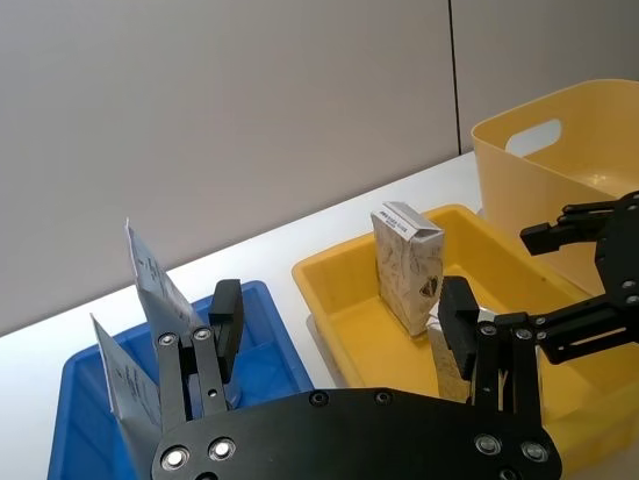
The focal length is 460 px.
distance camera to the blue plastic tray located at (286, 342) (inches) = 14.0
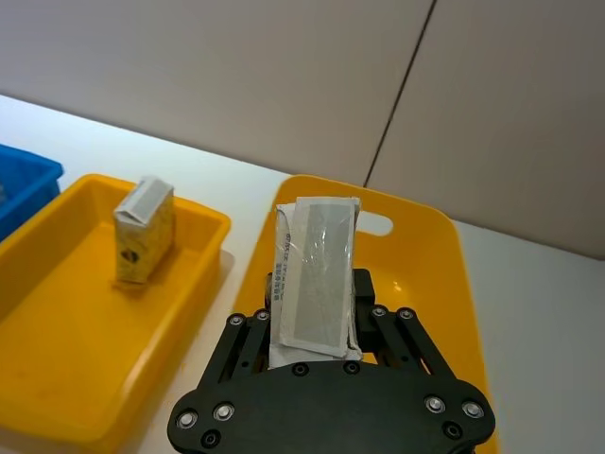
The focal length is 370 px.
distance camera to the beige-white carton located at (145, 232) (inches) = 13.7
